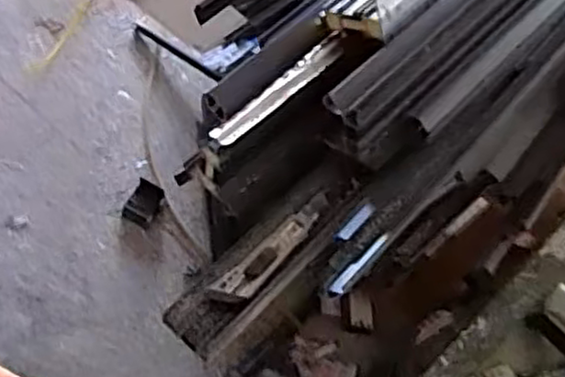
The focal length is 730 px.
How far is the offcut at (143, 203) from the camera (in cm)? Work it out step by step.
Edges: (156, 184), (132, 222)
True size ~ 9.8 cm
Size in pixels = sqrt((156 - 132)**2 + (222 - 184)**2) = 45 px
Distance from the camera = focal length * true size / size in pixels = 730 * 9.8 / 45 = 159.0 cm
